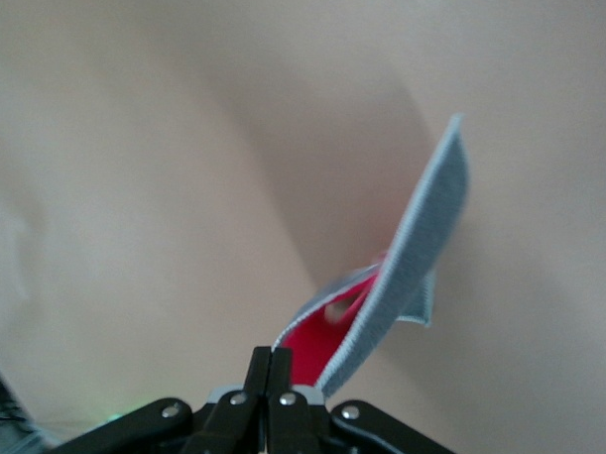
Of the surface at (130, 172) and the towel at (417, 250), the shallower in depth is the towel at (417, 250).
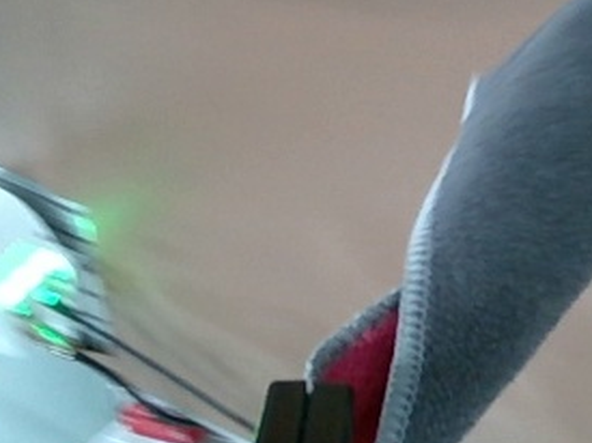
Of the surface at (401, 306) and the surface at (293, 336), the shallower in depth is the surface at (401, 306).
